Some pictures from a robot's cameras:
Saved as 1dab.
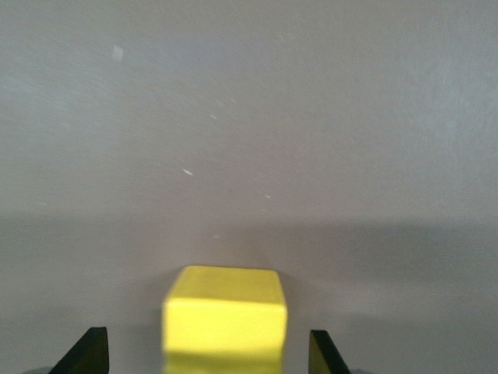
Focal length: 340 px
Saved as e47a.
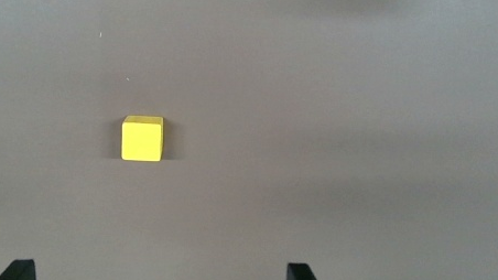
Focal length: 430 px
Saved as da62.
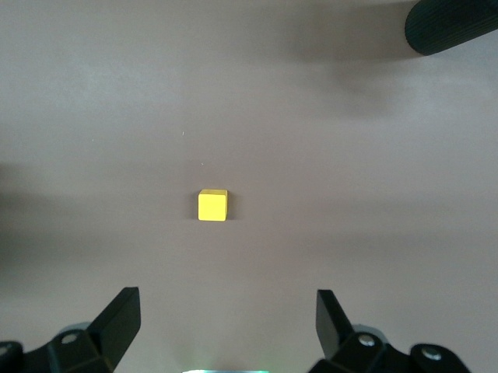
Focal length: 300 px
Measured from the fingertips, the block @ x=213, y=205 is 39 cm away.
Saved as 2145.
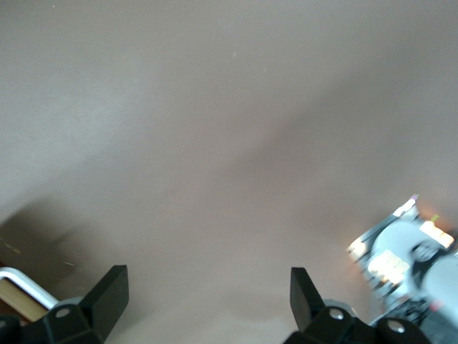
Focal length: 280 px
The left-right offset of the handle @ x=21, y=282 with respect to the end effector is 31 cm left.
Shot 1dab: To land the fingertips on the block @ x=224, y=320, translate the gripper 1 cm right, 2 cm up and 3 cm back.
